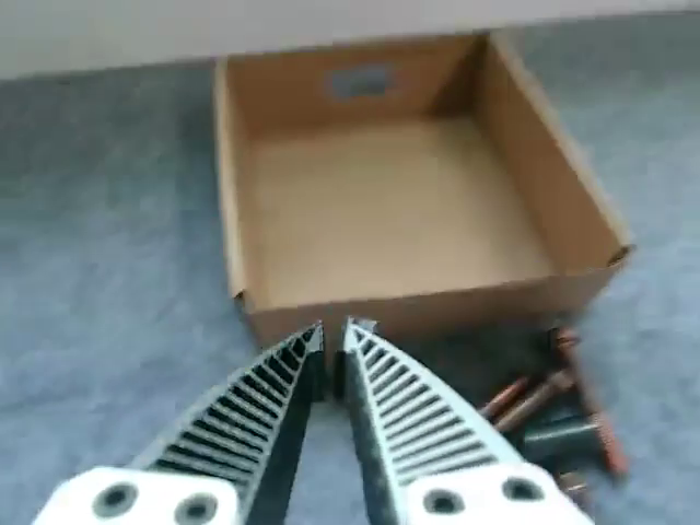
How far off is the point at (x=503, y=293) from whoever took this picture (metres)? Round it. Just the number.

0.23

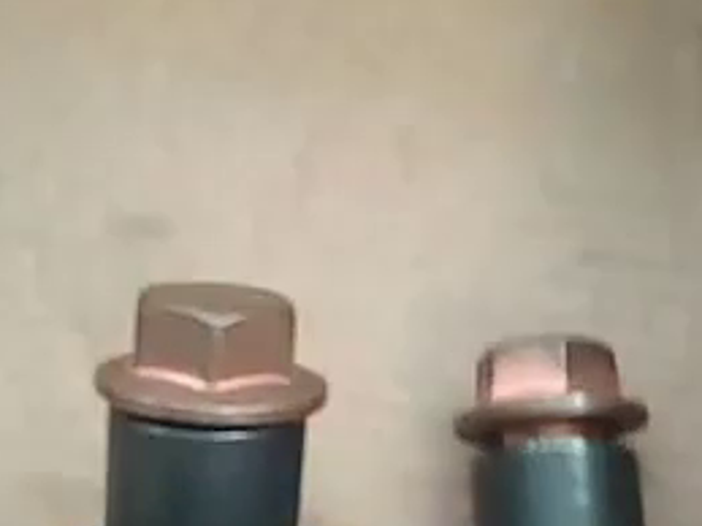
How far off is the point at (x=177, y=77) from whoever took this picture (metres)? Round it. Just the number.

0.19

